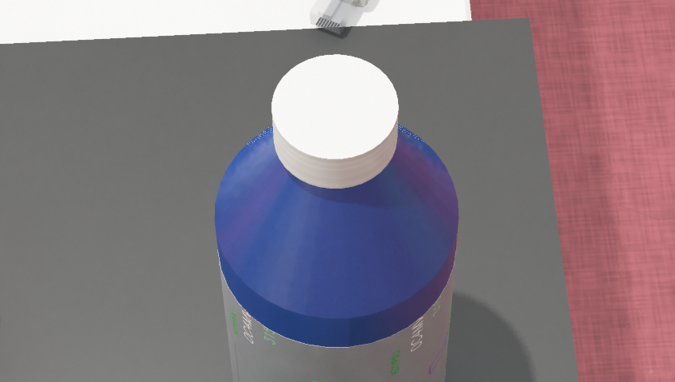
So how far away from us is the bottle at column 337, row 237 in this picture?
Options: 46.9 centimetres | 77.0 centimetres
46.9 centimetres
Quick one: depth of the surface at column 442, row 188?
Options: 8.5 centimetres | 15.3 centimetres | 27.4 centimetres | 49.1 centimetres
49.1 centimetres
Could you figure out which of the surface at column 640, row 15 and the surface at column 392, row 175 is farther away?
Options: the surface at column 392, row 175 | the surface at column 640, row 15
the surface at column 640, row 15
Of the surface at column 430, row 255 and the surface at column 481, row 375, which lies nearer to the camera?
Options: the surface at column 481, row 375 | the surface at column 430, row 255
the surface at column 430, row 255
